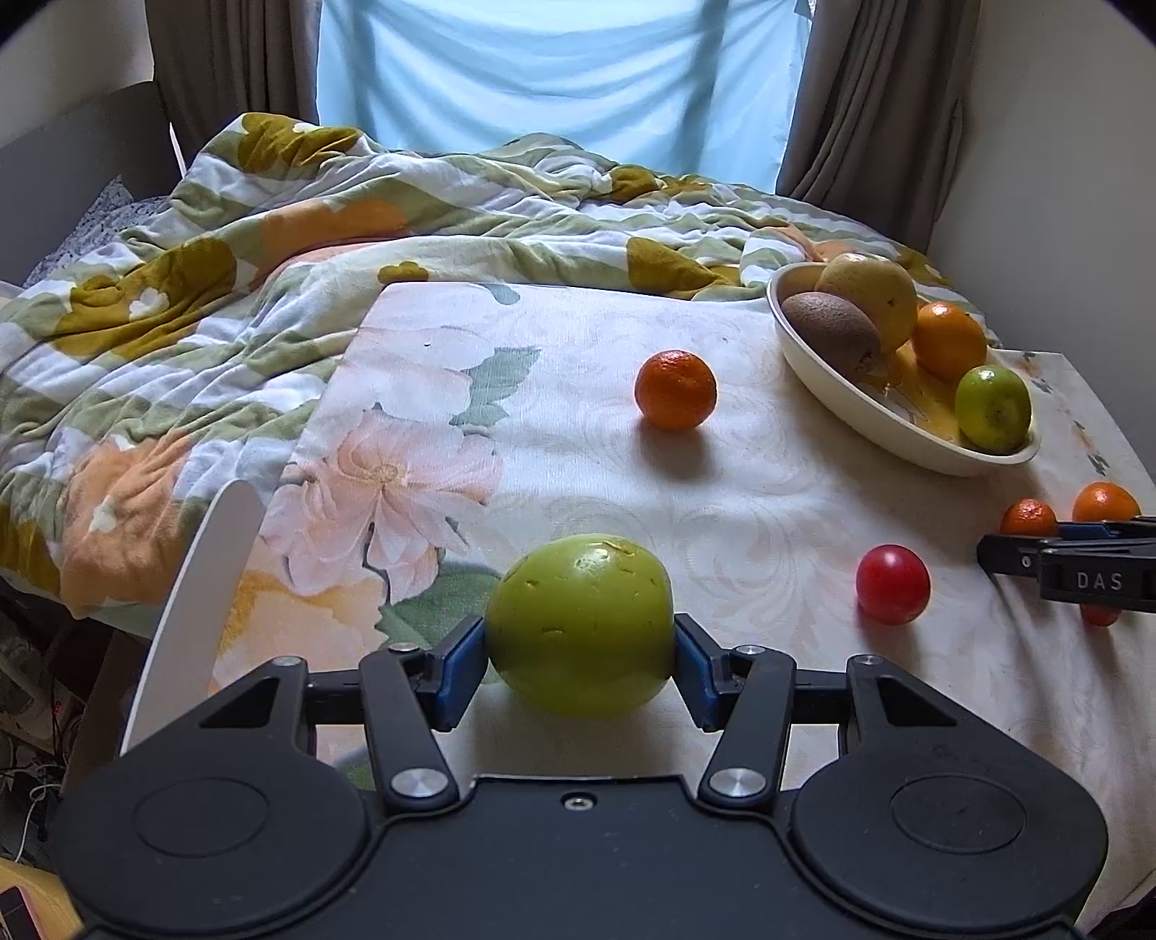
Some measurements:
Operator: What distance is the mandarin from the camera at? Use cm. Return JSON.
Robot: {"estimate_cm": 22.7}
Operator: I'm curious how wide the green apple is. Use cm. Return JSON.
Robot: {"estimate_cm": 4.6}
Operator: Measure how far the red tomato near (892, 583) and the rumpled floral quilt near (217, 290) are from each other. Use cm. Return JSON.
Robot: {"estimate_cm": 89.0}
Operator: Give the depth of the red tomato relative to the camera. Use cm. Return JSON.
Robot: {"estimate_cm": 17.6}
